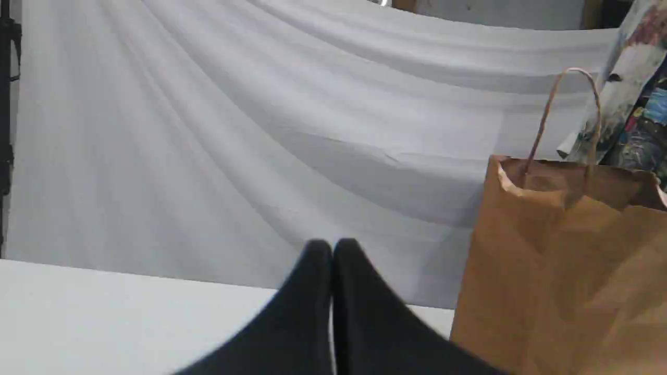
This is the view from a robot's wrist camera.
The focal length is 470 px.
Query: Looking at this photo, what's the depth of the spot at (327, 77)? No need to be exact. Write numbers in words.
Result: One hundred nineteen centimetres.
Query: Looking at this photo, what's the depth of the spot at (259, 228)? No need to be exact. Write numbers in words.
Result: One hundred twenty-eight centimetres.
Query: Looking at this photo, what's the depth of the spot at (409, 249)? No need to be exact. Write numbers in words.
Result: One hundred thirty-six centimetres.
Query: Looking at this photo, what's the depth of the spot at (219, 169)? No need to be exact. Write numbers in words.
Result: One hundred twenty-one centimetres.
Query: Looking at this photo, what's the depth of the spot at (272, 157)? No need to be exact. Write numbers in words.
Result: One hundred twenty-two centimetres.
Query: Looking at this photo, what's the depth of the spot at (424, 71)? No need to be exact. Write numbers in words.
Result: One hundred twenty centimetres.
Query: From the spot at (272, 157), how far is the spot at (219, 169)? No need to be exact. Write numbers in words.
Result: Fourteen centimetres.
